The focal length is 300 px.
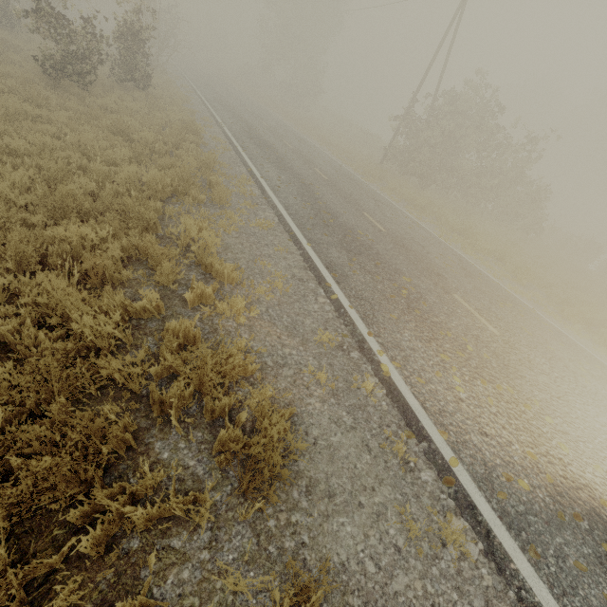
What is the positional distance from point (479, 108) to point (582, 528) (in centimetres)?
2492

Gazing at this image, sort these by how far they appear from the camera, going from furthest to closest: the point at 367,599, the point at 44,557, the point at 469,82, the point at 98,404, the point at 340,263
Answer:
the point at 469,82 → the point at 340,263 → the point at 98,404 → the point at 367,599 → the point at 44,557

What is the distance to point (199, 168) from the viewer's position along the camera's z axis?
31.8 feet

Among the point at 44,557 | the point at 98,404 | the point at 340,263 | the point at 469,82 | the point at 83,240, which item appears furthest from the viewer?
the point at 469,82

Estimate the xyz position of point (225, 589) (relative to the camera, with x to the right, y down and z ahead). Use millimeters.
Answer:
(-622, 2274, 2414)

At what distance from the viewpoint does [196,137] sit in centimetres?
1168

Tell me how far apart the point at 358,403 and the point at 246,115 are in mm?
23121

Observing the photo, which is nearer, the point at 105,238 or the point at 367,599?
the point at 367,599

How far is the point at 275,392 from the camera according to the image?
13.3ft

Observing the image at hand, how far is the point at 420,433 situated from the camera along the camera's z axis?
13.7ft

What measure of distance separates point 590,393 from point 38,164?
1259 centimetres

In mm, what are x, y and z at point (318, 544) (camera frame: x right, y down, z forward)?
(138, 2266, 2850)

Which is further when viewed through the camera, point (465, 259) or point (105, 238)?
point (465, 259)

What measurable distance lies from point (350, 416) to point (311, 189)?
962 cm

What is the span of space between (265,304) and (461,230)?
533 inches

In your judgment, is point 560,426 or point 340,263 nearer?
point 560,426

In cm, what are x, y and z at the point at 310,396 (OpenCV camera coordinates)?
(10, 129, 418)

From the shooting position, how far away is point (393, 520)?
3.25 meters

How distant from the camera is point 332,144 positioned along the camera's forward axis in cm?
2539

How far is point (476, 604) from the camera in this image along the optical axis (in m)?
2.88

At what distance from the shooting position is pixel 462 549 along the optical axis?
10.5 ft

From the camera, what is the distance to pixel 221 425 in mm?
3455

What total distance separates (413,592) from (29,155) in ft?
33.6
